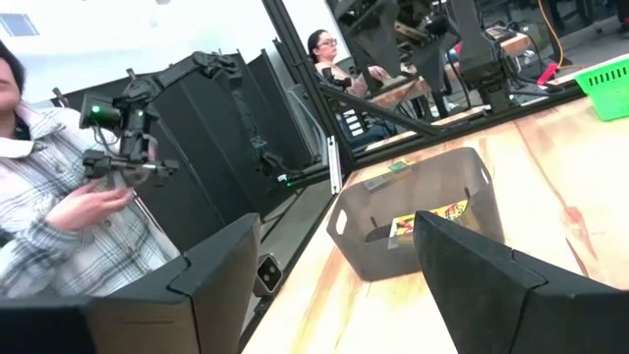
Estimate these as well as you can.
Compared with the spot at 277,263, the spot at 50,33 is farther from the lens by 167.7 cm.
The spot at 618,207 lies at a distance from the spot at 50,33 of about 298.7 cm.
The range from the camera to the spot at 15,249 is 48.1 cm.
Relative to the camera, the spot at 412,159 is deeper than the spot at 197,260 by 62.7 cm.
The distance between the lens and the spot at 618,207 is 31.3 cm.
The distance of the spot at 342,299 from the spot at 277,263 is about 15.2 cm.
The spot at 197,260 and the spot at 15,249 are 59.7 cm apart.
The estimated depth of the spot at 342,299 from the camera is 38.2 cm.
